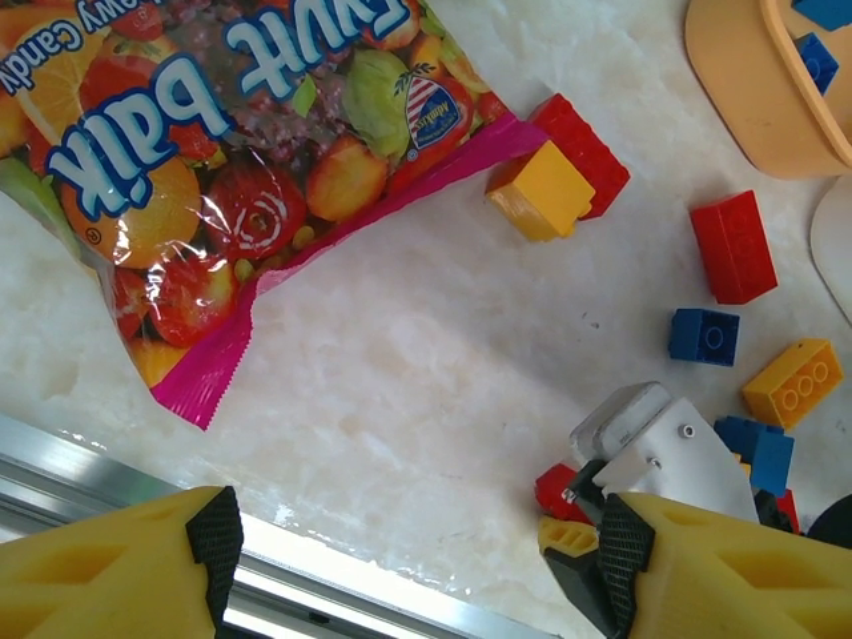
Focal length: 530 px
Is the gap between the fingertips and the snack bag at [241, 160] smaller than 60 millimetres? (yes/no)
no
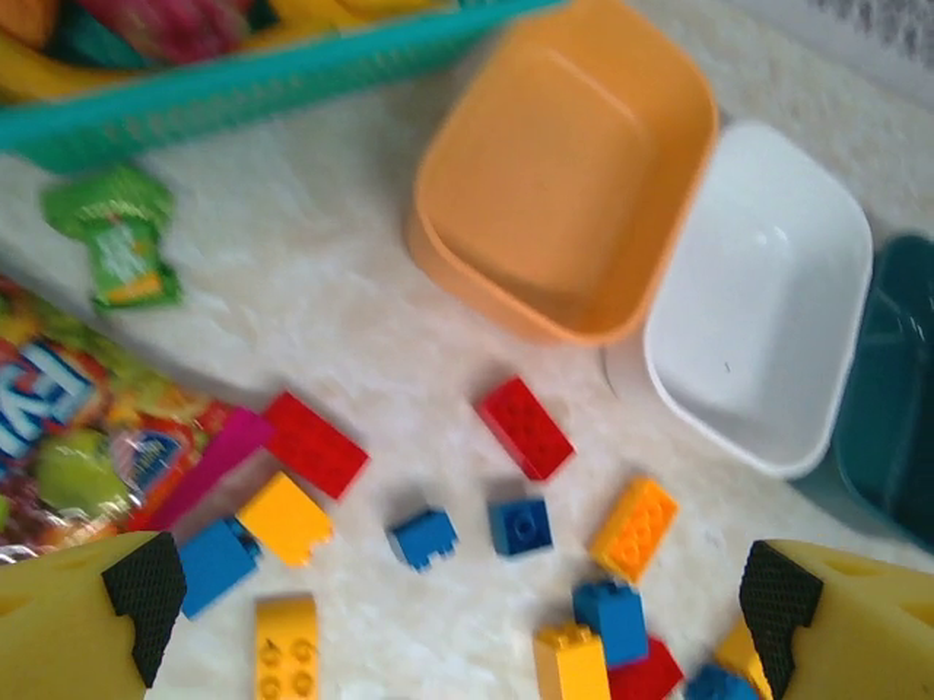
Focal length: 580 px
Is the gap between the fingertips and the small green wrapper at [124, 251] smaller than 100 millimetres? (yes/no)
no
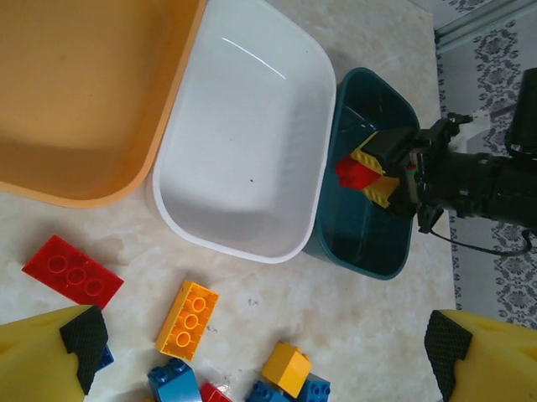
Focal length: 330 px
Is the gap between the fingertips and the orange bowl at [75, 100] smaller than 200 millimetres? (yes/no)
no
